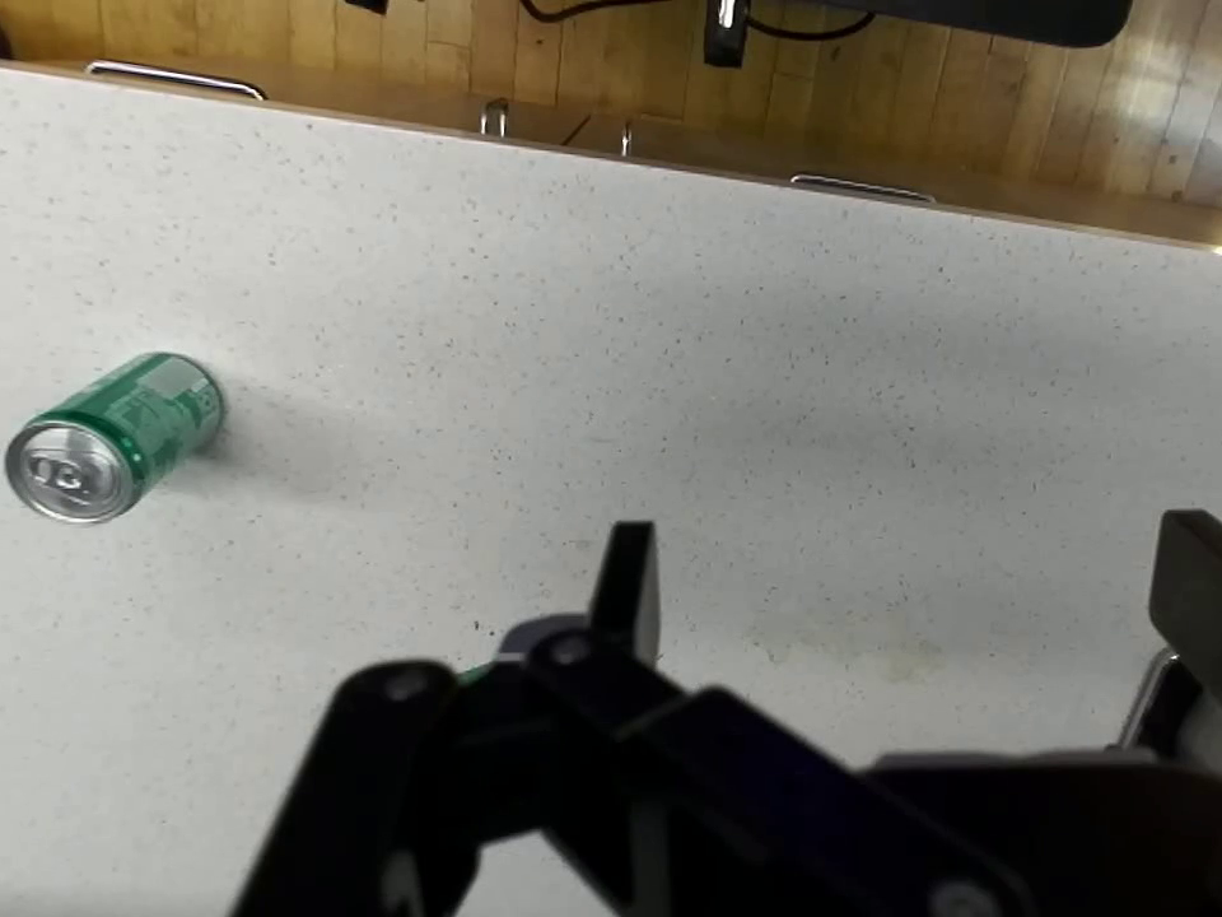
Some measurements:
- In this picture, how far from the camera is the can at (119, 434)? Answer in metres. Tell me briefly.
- The can at (119, 434) lies at roughly 0.438 metres from the camera.
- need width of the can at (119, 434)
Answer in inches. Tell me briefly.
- Side to side, the width of the can at (119, 434) is about 2.4 inches.
